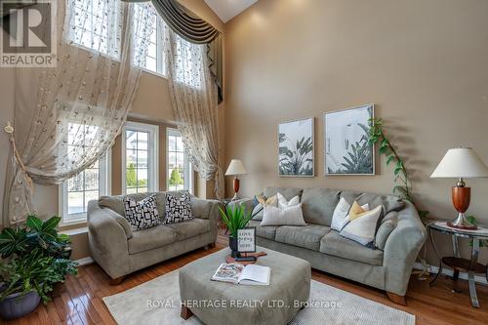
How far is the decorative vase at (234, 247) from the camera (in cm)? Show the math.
Opposite edges: (232, 236), (235, 257)
Actual size ≈ 19.2 cm
Apparent size = √((235 - 232)² + (257 - 236)²) = 21 px
Focal length ≈ 220 px
Distance = focal length · actual size / apparent size = 220 · 19.2 / 21 = 201.1 cm
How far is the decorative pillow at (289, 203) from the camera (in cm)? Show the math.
Opposite edges: (276, 200), (299, 203)
Actual size ≈ 33.8 cm
Apparent size = √((299 - 276)² + (203 - 200)²) = 23 px
Distance = focal length · actual size / apparent size = 220 · 33.8 / 23 = 323.3 cm
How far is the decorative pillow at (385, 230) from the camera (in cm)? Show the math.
Opposite edges: (395, 211), (376, 248)
Actual size ≈ 41.5 cm
Apparent size = √((395 - 376)² + (248 - 211)²) = 42 px
Distance = focal length · actual size / apparent size = 220 · 41.5 / 42 = 217.4 cm
